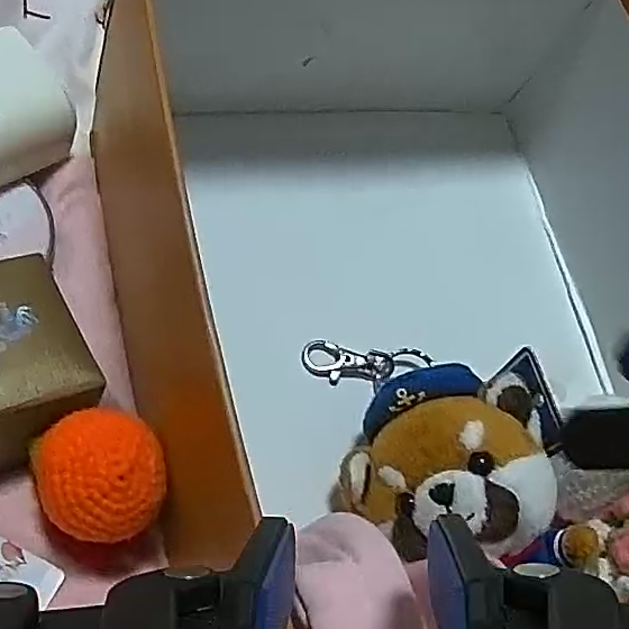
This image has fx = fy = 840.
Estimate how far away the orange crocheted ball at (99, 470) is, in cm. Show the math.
Actual size ≈ 4.2 cm
Endpoints: (85, 410), (116, 542)
Size in pixels = √((116 - 85)² + (542 - 410)²) = 136 px
Distance = focal length · actual size / size in pixels = 840 · 4.2 / 136 = 25.9 cm
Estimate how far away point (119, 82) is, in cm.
26.8
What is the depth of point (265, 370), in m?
0.326
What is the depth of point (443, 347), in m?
0.361
